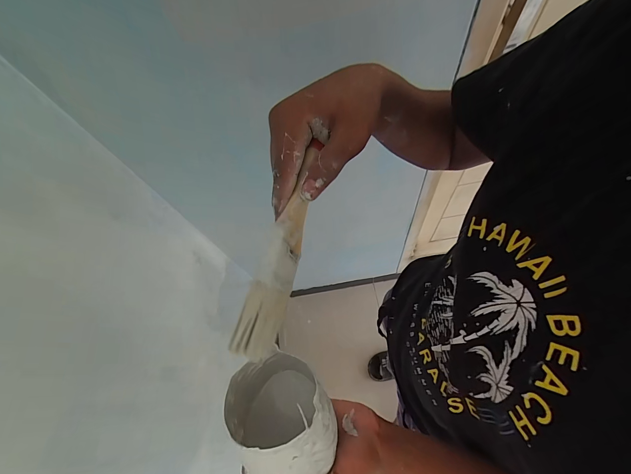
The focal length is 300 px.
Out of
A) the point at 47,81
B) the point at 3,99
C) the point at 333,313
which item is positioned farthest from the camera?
the point at 333,313

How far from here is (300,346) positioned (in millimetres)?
1468

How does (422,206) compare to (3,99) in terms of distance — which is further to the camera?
(422,206)

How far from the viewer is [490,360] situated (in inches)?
9.86

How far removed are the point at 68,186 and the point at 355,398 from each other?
141.5 centimetres

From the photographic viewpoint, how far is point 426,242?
1.364 m

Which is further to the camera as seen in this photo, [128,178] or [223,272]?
[223,272]

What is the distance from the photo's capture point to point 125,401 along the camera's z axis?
49.3 cm

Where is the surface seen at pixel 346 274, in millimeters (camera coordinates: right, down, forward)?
(139, 172, 1365)

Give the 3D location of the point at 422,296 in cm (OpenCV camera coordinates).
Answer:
(13.9, 7.7, 39.2)

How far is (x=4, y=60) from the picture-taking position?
1.245 ft

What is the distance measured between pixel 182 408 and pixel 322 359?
0.950 m

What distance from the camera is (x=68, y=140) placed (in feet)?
1.499

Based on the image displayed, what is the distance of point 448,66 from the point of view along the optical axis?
1.576ft

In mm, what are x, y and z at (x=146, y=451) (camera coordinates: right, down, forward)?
(-281, 357, 502)

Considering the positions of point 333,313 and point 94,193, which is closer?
point 94,193

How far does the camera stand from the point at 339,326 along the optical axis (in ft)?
4.977

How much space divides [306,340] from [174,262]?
95.2cm

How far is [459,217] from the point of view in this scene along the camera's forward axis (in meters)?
1.165

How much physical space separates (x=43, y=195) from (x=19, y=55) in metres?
0.176

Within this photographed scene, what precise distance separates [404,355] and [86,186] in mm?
533

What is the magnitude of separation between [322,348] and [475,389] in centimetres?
128.5

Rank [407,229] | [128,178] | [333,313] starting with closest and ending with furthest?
[128,178]
[407,229]
[333,313]
